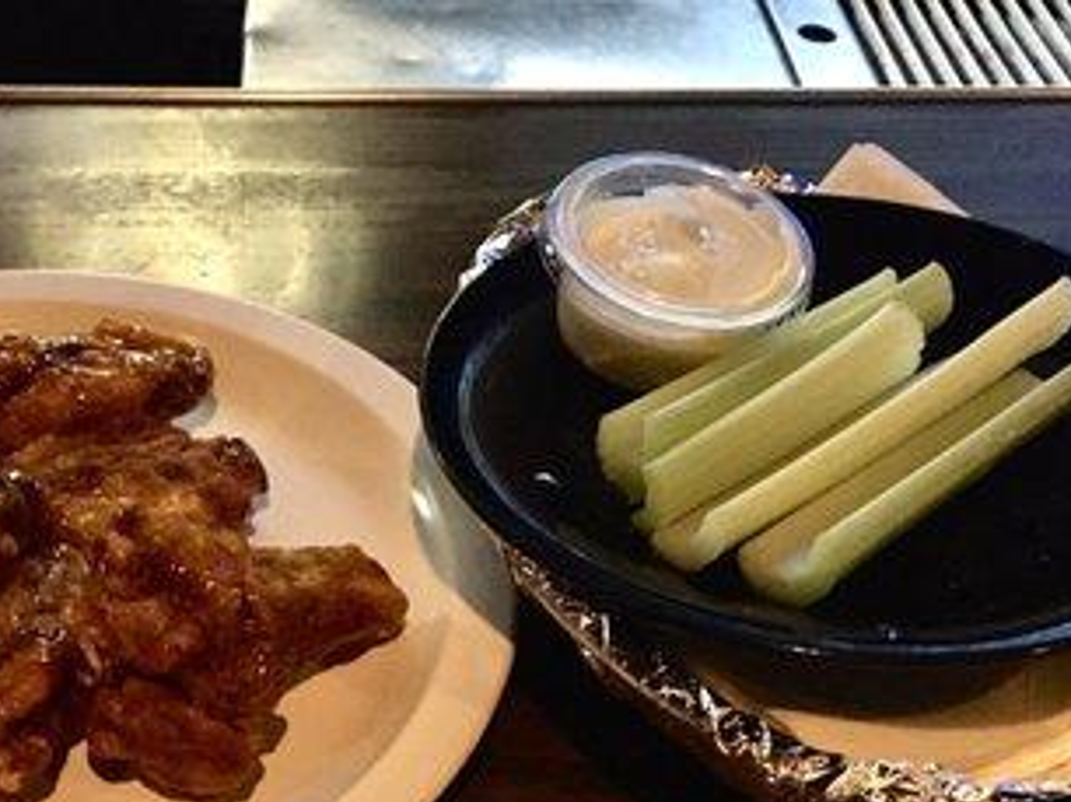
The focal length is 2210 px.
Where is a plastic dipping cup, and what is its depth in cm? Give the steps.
Location: (670, 264)
Opposite edges: (551, 267), (813, 257)
Size in pixels = √((813 - 551)² + (267 - 257)²) = 262 px
True size ≈ 7.4 cm
Depth = focal length · true size / size in pixels = 2210 · 7.4 / 262 = 62.4 cm
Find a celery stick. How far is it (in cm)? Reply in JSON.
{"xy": [883, 425], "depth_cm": 57.6}
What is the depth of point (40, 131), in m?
0.795
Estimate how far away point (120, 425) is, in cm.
62.5
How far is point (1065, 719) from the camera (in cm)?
51.9
